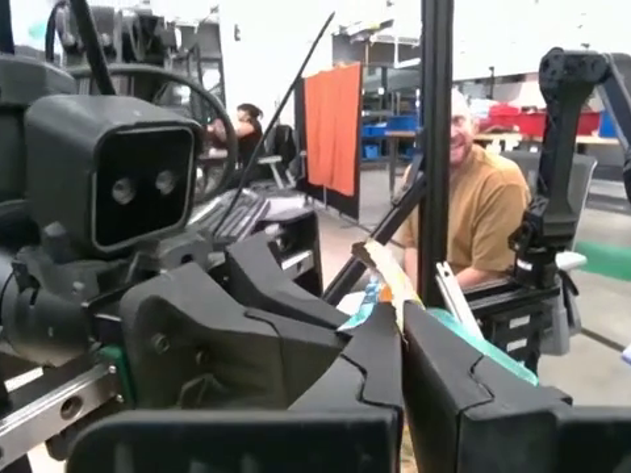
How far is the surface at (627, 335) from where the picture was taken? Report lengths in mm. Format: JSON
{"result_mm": 2128}
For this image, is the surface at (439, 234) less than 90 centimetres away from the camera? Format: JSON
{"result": true}
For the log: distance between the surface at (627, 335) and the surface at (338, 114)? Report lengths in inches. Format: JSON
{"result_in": 121.9}
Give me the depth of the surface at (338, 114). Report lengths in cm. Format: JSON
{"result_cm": 423.9}
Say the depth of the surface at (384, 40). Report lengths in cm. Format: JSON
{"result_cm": 508.0}
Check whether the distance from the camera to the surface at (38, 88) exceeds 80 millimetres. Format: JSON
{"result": true}
